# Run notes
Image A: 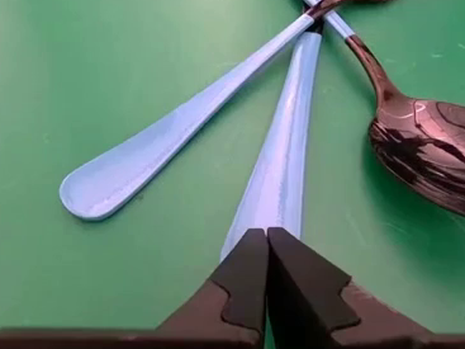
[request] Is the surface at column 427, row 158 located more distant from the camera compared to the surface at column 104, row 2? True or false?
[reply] False.
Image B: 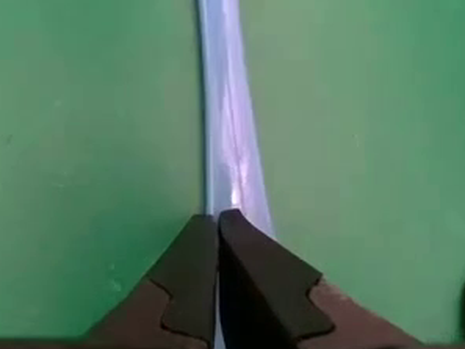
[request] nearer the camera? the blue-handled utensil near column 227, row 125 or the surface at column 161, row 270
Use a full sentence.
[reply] Weighing the blue-handled utensil near column 227, row 125 against the surface at column 161, row 270 for camera distance, the nearer is the surface at column 161, row 270.
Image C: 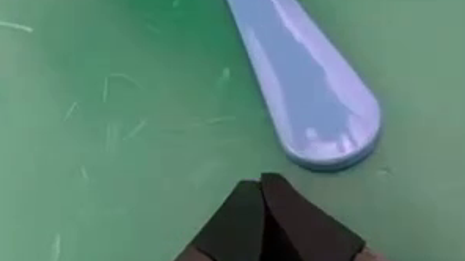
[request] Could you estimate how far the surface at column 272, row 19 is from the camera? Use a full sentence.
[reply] The camera is separated from the surface at column 272, row 19 by 12.5 cm.
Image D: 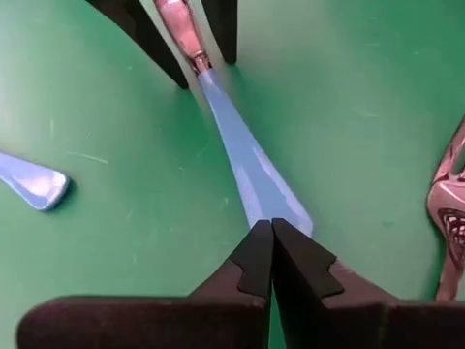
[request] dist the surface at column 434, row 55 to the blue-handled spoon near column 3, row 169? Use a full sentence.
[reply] Between the surface at column 434, row 55 and the blue-handled spoon near column 3, row 169, the distance is 21.0 cm.
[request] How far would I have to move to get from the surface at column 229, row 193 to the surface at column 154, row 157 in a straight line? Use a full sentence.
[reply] As the crow flies, the surface at column 229, row 193 to the surface at column 154, row 157 is 4.2 cm.
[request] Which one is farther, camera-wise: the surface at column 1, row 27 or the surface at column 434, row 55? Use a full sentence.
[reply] Of the surface at column 1, row 27 and the surface at column 434, row 55, the more distant from the viewpoint is the surface at column 1, row 27.
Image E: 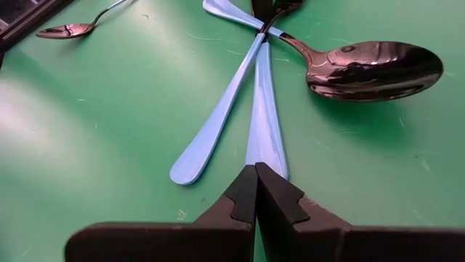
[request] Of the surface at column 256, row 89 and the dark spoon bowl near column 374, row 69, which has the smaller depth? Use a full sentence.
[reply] Checking the surface at column 256, row 89 against the dark spoon bowl near column 374, row 69, the one with less depth is the dark spoon bowl near column 374, row 69.
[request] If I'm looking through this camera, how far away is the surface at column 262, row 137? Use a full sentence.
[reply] From the lens, the surface at column 262, row 137 is about 12.5 cm away.
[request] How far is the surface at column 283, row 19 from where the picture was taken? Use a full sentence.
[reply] The surface at column 283, row 19 is at a depth of 16.9 cm.
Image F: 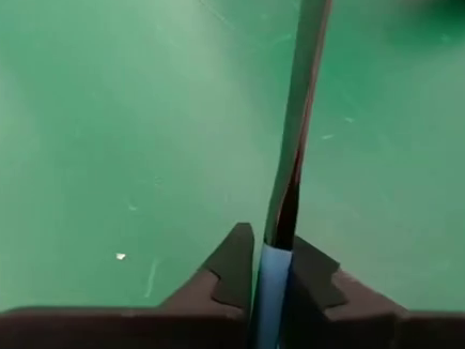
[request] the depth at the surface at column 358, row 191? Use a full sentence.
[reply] The z-distance from the camera to the surface at column 358, row 191 is 13.0 cm.
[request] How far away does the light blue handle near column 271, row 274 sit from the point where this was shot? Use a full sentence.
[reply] The z-distance from the camera to the light blue handle near column 271, row 274 is 7.8 cm.
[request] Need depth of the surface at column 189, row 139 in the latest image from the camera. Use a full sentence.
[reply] The surface at column 189, row 139 in the latest image has a depth from the camera of 14.7 cm.
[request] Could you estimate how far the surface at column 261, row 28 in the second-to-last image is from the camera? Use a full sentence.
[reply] The range from the camera to the surface at column 261, row 28 in the second-to-last image is 16.5 cm.
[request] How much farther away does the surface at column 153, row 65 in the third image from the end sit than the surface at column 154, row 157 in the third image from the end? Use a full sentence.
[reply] The surface at column 153, row 65 in the third image from the end is more remote from the camera than the surface at column 154, row 157 in the third image from the end by 2.9 cm.
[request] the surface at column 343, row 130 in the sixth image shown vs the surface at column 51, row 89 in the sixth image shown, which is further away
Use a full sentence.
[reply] Comparing the surface at column 51, row 89 in the sixth image shown and the surface at column 343, row 130 in the sixth image shown, the more distant object is the surface at column 51, row 89 in the sixth image shown.
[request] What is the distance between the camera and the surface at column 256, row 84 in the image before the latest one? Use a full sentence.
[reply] Measured from the camera, the surface at column 256, row 84 in the image before the latest one is 14.5 cm away.
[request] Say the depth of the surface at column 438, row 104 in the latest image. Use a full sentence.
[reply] Measured from the camera, the surface at column 438, row 104 in the latest image is 14.1 cm away.
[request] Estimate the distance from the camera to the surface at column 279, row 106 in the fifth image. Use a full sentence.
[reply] Measured from the camera, the surface at column 279, row 106 in the fifth image is 13.5 cm away.
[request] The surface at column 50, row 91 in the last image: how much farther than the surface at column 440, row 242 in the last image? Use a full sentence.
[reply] Compared with the surface at column 440, row 242 in the last image, the surface at column 50, row 91 in the last image is farther from the lens by 4.6 cm.
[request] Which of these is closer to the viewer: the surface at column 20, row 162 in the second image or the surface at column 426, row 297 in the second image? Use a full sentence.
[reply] Of the surface at column 426, row 297 in the second image and the surface at column 20, row 162 in the second image, the one nearer the lens is the surface at column 20, row 162 in the second image.
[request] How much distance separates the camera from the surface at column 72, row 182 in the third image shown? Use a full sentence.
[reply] The picture puts the surface at column 72, row 182 in the third image shown at a depth of 12.4 cm.
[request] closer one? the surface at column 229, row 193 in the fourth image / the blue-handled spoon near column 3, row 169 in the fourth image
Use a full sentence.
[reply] For the surface at column 229, row 193 in the fourth image versus the blue-handled spoon near column 3, row 169 in the fourth image, closer to the camera is the surface at column 229, row 193 in the fourth image.
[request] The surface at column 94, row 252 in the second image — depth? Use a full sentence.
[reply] From where the picture was taken, the surface at column 94, row 252 in the second image is about 10.1 cm away.
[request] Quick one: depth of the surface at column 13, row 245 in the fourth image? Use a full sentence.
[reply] The surface at column 13, row 245 in the fourth image lies at roughly 13.7 cm from the camera.
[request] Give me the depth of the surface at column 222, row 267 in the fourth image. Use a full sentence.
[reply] Judging by eye, the surface at column 222, row 267 in the fourth image is 6.9 cm from the camera.
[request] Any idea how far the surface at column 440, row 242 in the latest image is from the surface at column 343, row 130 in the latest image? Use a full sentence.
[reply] The surface at column 440, row 242 in the latest image and the surface at column 343, row 130 in the latest image sit about 5.4 cm from each other.
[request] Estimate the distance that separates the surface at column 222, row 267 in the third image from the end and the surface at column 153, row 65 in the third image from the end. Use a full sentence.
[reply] The surface at column 153, row 65 in the third image from the end lies at a distance from the surface at column 222, row 267 in the third image from the end of about 13.6 cm.
